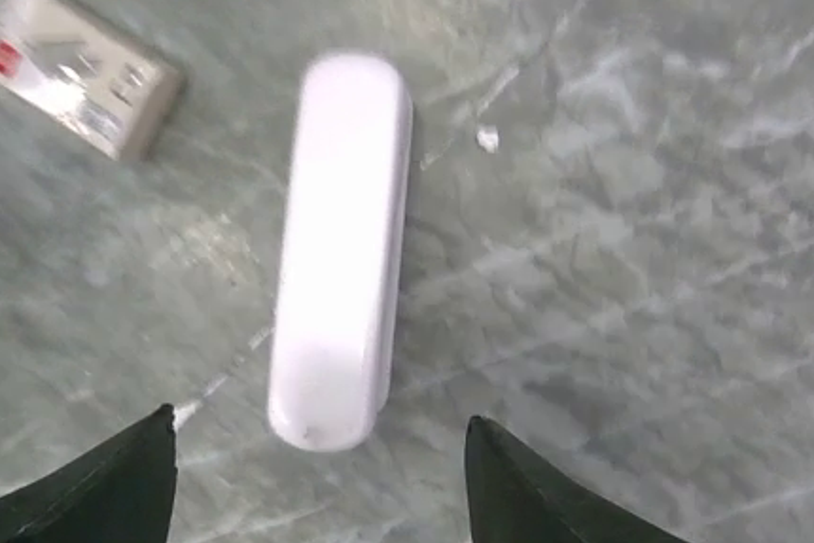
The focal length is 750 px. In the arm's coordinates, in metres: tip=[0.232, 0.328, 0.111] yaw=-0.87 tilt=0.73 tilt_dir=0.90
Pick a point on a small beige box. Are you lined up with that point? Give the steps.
Small beige box: pixel (78, 69)
Going straight down, the gripper lands at: (352, 385)
Error right in the image ~ -0.090 m
Error up in the image ~ 0.086 m
Image right, in the arm's axes = (cos(yaw), sin(yaw)) = (cos(-0.87), sin(-0.87)) = (0.645, -0.764)
Image up, in the arm's axes = (-sin(yaw), cos(yaw)) = (0.764, 0.645)
Move = error right * image right + error up * image up = -0.090 * (0.645, -0.764) + 0.086 * (0.764, 0.645) = (0.008, 0.124) m
Goal = tip + move = (0.232, 0.328) + (0.008, 0.124) = (0.240, 0.452) m
Distance to move = sqrt(0.008**2 + 0.124**2) = 0.124 m
Lined up (within 0.02 m)? 0.124 >= 0.02, so no
